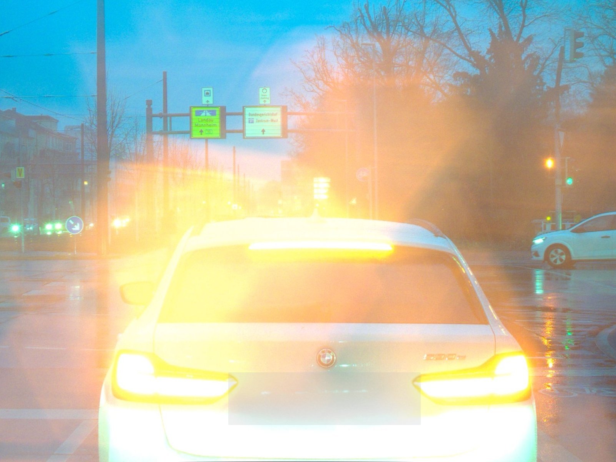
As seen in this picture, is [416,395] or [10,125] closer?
[416,395]

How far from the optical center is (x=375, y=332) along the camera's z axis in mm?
4922

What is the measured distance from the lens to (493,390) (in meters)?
4.92

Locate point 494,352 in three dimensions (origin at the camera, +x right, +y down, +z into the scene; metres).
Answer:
(0.70, 0.45, 4.92)

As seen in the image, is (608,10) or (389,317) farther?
(608,10)

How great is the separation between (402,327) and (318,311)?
319 millimetres

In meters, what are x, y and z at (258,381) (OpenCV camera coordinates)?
(-0.18, 0.55, 4.85)

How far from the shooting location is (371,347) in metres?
4.91

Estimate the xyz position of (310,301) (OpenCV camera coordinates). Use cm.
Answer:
(1, 26, 490)

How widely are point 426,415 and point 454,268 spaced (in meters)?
0.55

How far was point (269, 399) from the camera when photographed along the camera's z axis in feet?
15.9

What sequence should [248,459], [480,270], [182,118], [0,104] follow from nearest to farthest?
[248,459], [480,270], [0,104], [182,118]

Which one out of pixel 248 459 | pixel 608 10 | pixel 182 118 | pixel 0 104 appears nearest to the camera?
pixel 248 459

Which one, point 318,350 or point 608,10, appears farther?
point 608,10

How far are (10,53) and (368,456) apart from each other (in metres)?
45.3

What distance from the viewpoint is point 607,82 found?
16.6 meters

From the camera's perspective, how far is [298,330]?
16.0 ft

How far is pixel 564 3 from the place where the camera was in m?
16.6

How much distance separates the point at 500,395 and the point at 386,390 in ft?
1.38

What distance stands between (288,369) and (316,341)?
15 cm

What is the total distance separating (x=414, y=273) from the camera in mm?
4952

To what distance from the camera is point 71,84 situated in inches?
1747

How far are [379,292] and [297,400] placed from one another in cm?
50
